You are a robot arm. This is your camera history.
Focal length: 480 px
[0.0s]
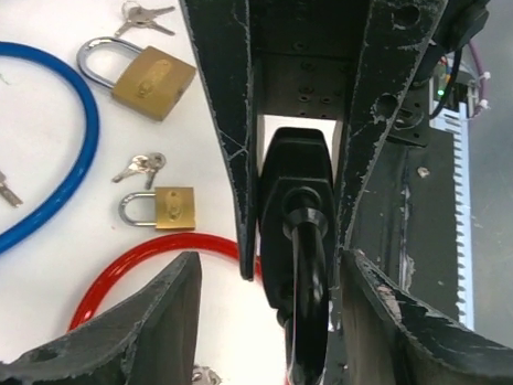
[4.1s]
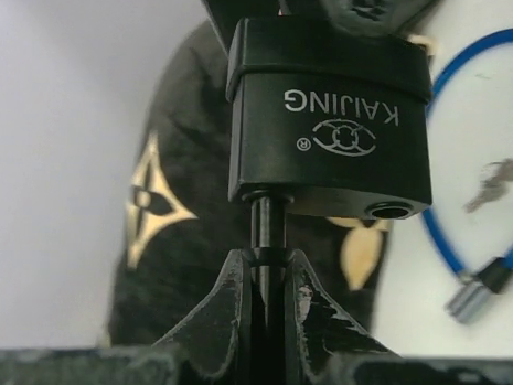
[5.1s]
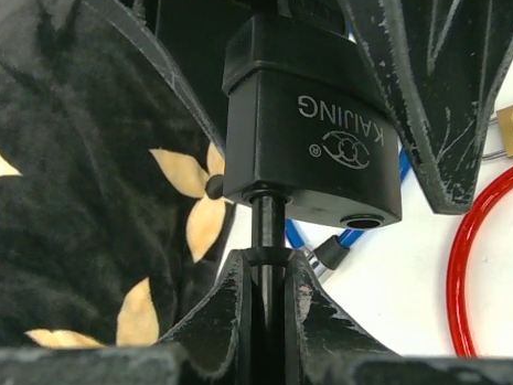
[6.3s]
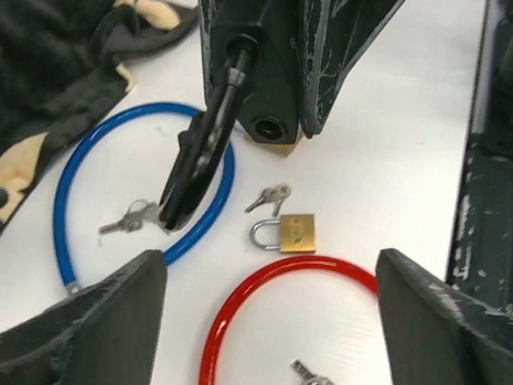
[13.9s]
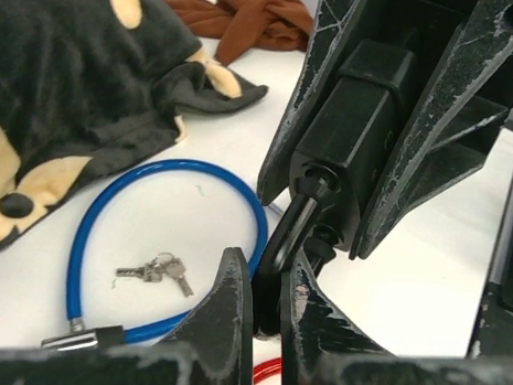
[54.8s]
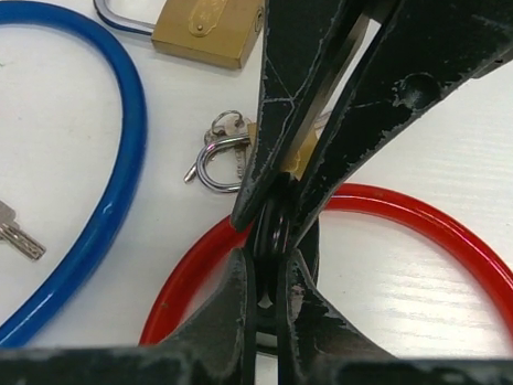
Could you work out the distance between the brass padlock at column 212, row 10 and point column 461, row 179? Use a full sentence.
The real-world distance between the brass padlock at column 212, row 10 and point column 461, row 179 is approximately 15 cm.
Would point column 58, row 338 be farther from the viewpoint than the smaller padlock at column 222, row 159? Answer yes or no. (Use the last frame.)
No
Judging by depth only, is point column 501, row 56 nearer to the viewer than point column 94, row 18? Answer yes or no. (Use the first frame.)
No
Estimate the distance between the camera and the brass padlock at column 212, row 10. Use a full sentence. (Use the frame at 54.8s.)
The camera sees the brass padlock at column 212, row 10 at a depth of 25 cm.
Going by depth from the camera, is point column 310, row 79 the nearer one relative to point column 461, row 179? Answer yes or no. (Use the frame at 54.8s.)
Yes
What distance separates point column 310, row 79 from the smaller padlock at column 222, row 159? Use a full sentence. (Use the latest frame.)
Taking depth into account, point column 310, row 79 and the smaller padlock at column 222, row 159 are 14 cm apart.
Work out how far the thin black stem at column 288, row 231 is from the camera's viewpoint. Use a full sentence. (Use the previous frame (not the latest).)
The distance between the lens and the thin black stem at column 288, row 231 is 13 cm.
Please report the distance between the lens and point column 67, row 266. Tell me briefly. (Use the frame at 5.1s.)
The depth of point column 67, row 266 is 42 cm.
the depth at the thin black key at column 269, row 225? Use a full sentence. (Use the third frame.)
The photo places the thin black key at column 269, row 225 at a depth of 12 cm.
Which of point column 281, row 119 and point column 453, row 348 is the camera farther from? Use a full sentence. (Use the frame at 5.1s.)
Between point column 281, row 119 and point column 453, row 348, the more distant from the lens is point column 453, row 348.
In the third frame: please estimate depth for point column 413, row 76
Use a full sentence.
The estimated depth of point column 413, row 76 from the camera is 10 cm.
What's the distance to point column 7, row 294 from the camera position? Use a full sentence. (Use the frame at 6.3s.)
Point column 7, row 294 appears at a camera distance of 43 cm.
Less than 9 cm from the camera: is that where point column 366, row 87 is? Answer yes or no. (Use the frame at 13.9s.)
No
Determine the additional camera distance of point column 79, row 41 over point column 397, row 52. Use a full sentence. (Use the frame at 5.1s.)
Compared with point column 397, row 52, point column 79, row 41 is farther from the lens by 35 cm.
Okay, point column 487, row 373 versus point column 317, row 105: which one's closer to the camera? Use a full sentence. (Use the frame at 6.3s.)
Comparing point column 487, row 373 and point column 317, row 105, the smaller distance from the camera belongs to point column 487, row 373.
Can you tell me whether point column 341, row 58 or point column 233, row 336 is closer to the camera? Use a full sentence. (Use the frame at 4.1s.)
Between point column 341, row 58 and point column 233, row 336, the one more in the foreground is point column 233, row 336.
